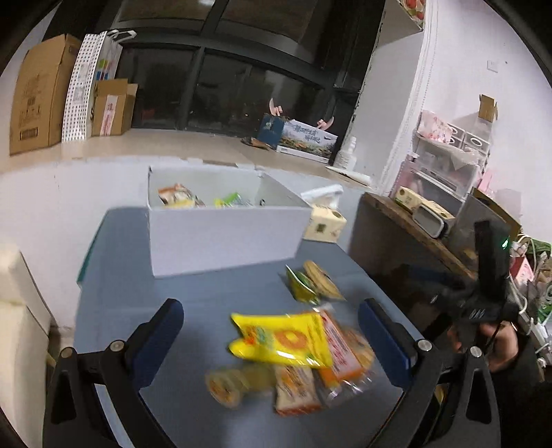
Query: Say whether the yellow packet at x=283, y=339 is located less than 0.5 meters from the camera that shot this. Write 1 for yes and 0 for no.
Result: 1
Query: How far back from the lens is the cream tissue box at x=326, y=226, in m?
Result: The camera is 0.518 meters from the cream tissue box at x=326, y=226.
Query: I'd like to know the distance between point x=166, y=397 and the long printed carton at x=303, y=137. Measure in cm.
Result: Around 97.3 centimeters, point to point.
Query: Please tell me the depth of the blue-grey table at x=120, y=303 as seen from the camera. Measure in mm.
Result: 233 millimeters, roughly.
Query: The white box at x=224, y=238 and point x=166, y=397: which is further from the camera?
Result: I think the white box at x=224, y=238.
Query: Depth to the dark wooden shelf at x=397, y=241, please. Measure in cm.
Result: 118.0 centimeters, roughly.
